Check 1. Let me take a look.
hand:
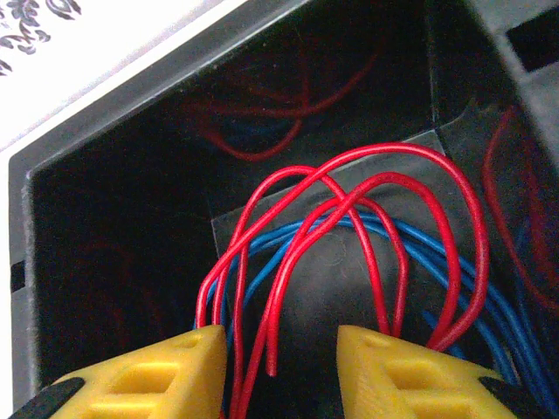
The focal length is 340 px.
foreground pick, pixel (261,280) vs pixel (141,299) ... Pixel (141,299)
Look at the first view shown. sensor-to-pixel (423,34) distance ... 7.5 cm
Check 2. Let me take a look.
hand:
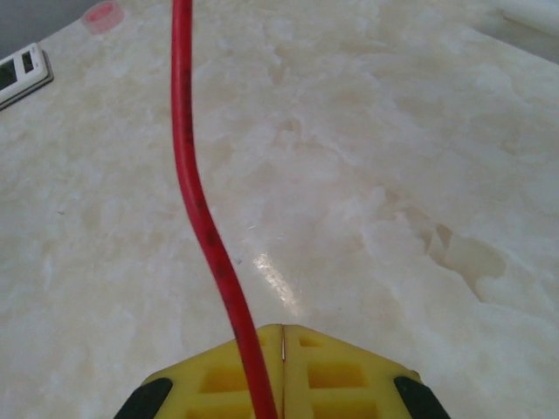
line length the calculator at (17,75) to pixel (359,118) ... 38.1 cm
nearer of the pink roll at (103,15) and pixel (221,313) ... Pixel (221,313)
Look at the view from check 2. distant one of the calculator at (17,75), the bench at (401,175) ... The calculator
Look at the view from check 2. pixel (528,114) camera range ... 21.5 cm
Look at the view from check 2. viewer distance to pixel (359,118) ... 24.7 cm
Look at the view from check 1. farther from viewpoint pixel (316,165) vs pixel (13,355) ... Pixel (316,165)
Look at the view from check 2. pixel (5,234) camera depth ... 27.5 cm
